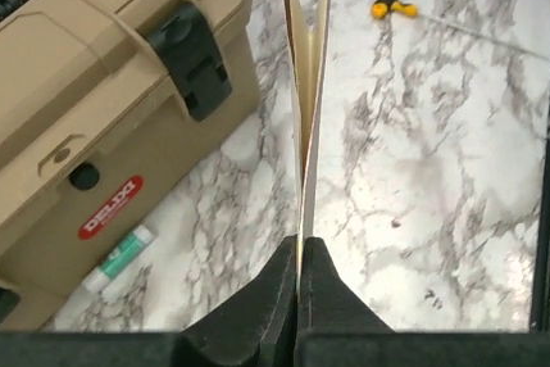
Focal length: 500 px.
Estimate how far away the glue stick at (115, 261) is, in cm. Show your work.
Physical span ~ 8.2 cm
Edge pixels: (88, 289), (148, 229)
Apparent span = sqrt((148 - 88)**2 + (289 - 229)**2) = 85 px
Depth = focal length * physical span / apparent span = 500 * 8.2 / 85 = 48.2 cm
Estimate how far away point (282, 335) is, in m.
0.080
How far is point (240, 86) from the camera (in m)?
0.531
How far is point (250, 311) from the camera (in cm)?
9.0
